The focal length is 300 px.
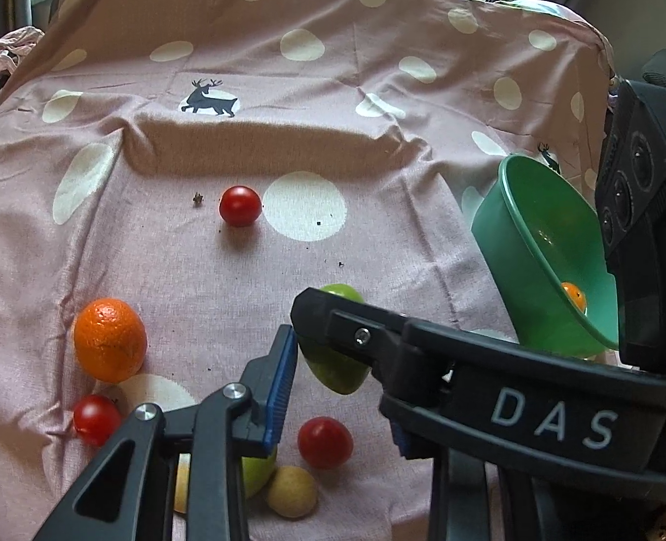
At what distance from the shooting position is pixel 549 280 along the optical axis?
0.15m

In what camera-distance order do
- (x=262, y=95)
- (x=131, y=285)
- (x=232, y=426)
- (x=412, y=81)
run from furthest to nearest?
(x=412, y=81) → (x=262, y=95) → (x=131, y=285) → (x=232, y=426)

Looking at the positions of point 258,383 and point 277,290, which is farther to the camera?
point 277,290

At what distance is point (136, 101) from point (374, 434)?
0.33 m

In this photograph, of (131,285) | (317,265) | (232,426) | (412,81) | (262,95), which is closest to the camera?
(232,426)

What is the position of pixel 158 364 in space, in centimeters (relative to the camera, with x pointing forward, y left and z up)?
(14.3, 9.7, -5.3)

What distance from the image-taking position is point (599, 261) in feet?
0.79

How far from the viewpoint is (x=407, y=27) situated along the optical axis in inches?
15.52

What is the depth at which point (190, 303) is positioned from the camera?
167 millimetres

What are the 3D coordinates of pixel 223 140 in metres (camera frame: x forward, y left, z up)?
(0.216, 0.089, 0.103)

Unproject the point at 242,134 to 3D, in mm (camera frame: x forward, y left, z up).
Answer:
(220, 73, 109)

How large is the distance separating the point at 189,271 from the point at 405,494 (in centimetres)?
18.0

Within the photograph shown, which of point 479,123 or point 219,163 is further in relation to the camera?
point 479,123

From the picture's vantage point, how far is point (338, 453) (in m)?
0.12

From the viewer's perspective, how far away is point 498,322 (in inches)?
7.10

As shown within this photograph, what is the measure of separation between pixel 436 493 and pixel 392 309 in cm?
14.8

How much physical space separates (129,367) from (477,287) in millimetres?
218

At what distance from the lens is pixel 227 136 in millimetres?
216

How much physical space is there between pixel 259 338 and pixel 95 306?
94 mm

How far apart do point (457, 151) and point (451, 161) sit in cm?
9.8

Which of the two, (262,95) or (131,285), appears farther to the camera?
(262,95)

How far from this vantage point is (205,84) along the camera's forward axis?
0.28 metres

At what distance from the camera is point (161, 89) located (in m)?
0.26
